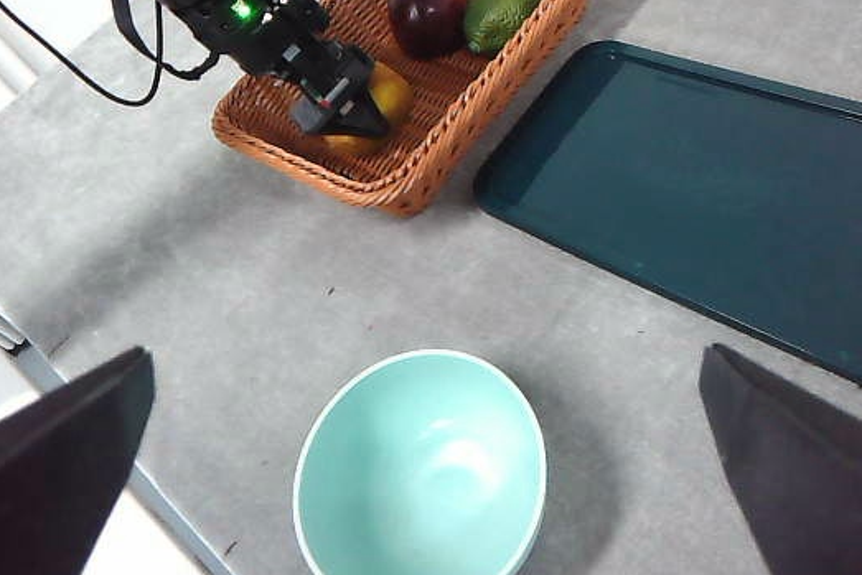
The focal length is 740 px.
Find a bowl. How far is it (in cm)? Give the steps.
Position in the image: (419, 488)
Opposite edges: (297, 468), (544, 468)
Size in pixels = 544 - 297 = 247 px
Physical size ≈ 11.7 cm
Distance from the camera = focal length * physical size / size in pixels = 740 * 11.7 / 247 = 35.1 cm
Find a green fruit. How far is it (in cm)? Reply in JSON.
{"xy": [503, 2], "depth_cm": 51.3}
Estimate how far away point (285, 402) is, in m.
0.445
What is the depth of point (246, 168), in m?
0.585
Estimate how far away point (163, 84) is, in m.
0.696
